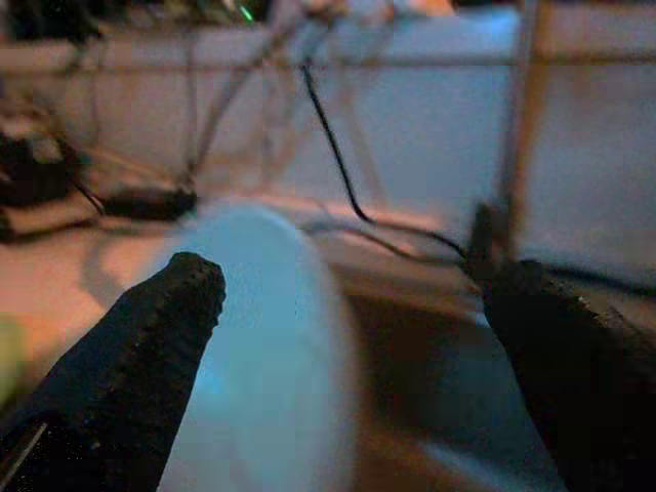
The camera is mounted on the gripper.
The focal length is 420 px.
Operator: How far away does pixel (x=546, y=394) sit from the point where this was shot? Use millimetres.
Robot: 78 mm.
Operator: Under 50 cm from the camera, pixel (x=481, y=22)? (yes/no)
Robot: Yes.
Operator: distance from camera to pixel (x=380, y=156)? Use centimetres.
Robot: 44.6 cm.
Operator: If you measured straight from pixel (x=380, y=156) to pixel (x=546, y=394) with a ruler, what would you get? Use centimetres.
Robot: 38.8 cm.
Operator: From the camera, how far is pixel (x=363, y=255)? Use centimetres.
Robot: 47.0 cm.
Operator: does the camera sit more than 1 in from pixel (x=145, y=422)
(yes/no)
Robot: Yes.
